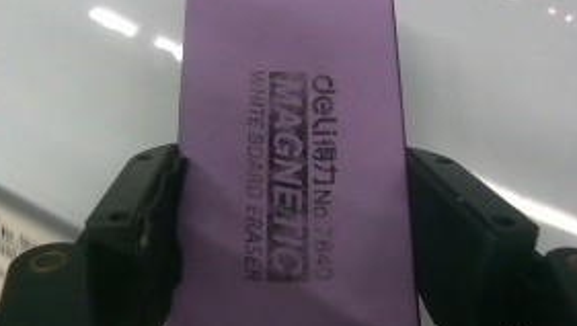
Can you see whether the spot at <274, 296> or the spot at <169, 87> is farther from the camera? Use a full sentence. Of the spot at <274, 296> and the spot at <169, 87>, the one with the larger depth is the spot at <169, 87>.
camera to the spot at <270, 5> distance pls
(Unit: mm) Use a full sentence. In camera coordinates, the spot at <270, 5> has a depth of 96 millimetres.
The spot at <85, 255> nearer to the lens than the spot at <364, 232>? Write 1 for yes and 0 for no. 1
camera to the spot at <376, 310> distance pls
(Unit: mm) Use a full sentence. In this image, the depth of the spot at <376, 310> is roughly 81 millimetres.
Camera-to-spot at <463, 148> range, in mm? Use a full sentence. Along the camera's viewing axis, the spot at <463, 148> is 142 millimetres out.
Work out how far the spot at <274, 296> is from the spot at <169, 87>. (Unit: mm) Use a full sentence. Going straight from the spot at <274, 296> to the spot at <169, 87> covers 87 millimetres.
